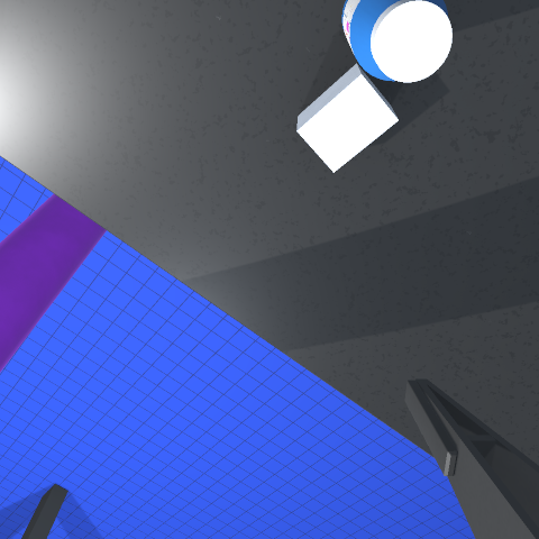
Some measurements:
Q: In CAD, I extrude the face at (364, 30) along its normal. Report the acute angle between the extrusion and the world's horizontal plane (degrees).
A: 19
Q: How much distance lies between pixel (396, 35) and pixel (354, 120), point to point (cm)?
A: 10.1
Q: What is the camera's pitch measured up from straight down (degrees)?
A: 31
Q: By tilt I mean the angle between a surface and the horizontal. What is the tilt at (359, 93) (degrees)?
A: 0
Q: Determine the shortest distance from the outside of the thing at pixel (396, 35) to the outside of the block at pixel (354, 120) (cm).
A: 0.7
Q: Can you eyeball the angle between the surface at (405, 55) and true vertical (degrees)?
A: 90
